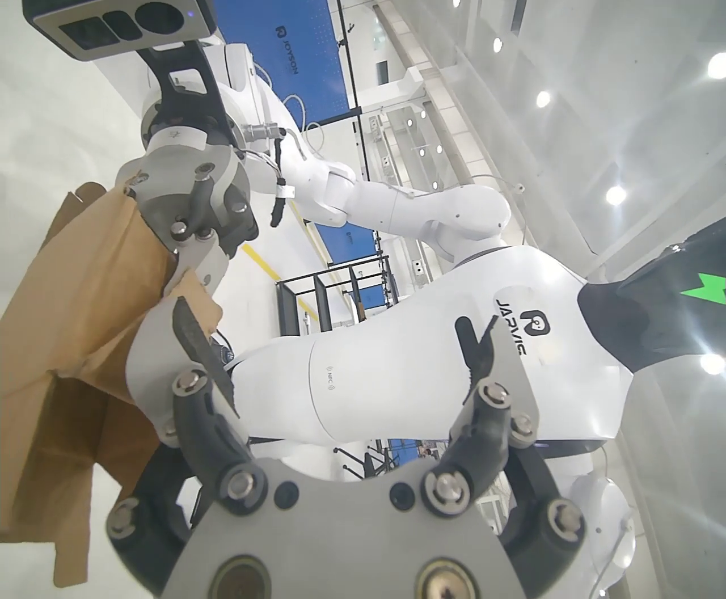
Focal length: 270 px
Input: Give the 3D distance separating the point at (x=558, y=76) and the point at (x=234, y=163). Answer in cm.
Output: Roughly 509.8 cm.
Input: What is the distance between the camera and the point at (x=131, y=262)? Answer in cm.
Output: Roughly 10.4 cm.
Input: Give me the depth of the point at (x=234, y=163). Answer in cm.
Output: Roughly 16.4 cm.
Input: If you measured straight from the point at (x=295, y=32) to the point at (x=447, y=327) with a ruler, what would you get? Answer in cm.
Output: Roughly 296.5 cm.
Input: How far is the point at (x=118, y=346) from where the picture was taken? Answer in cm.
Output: Roughly 8.6 cm.
